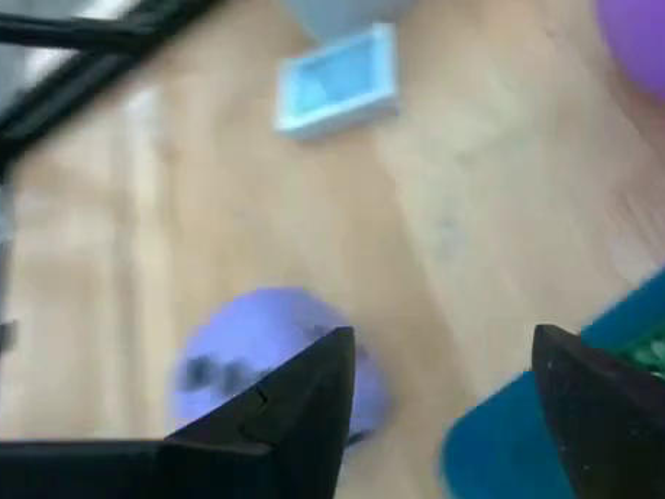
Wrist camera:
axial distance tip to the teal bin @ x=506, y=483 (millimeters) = 53
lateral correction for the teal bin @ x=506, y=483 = right
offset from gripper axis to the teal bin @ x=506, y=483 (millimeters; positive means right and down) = 34, 98
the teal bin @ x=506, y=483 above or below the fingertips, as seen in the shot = below
